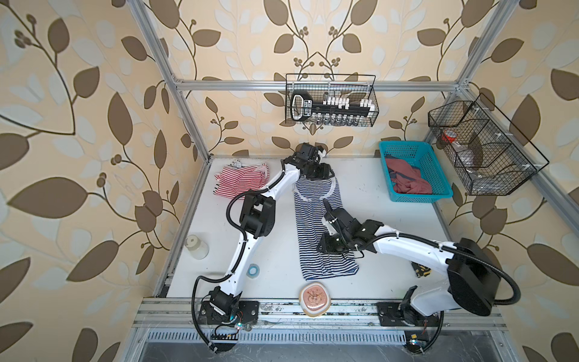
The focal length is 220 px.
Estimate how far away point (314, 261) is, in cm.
86.4
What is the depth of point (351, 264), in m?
0.83
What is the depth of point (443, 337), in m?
0.71
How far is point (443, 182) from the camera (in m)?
1.00
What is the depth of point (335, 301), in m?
0.78
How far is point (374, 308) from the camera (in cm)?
77.3
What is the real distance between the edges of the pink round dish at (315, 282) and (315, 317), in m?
0.10
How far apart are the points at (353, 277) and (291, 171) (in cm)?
47.0
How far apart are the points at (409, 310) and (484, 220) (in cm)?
47.9
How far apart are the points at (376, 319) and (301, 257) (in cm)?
32.8
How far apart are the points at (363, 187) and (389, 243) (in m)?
0.57
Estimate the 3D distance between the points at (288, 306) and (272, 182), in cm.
44.4
